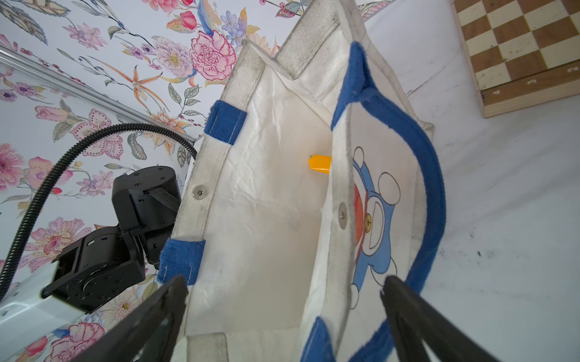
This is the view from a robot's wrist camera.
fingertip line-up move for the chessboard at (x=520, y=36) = right: 27 centimetres; up: 11 centimetres
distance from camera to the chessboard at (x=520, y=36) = 23 centimetres
